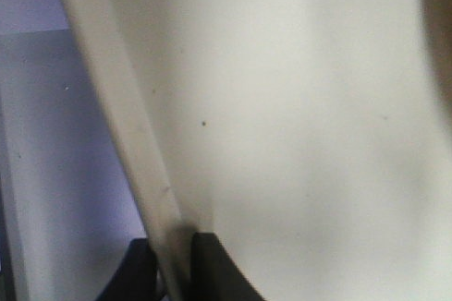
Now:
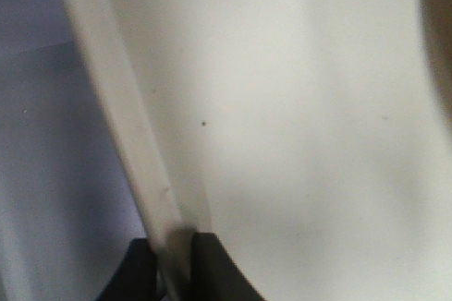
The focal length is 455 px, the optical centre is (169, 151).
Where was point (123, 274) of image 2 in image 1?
on the gripper
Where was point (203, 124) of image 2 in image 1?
moved
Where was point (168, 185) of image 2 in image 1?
moved
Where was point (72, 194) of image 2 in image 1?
[105, 174]
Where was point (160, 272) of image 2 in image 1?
on the gripper
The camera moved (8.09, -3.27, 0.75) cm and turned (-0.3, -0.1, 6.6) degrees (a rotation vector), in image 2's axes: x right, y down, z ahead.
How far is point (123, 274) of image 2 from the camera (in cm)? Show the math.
In image 1: it moves with the camera, so can't triangulate
Depth by eye ≈ 9.3 cm
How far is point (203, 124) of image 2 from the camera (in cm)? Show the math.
In image 1: it moved, so can't triangulate
Depth by eye ≈ 12.9 cm
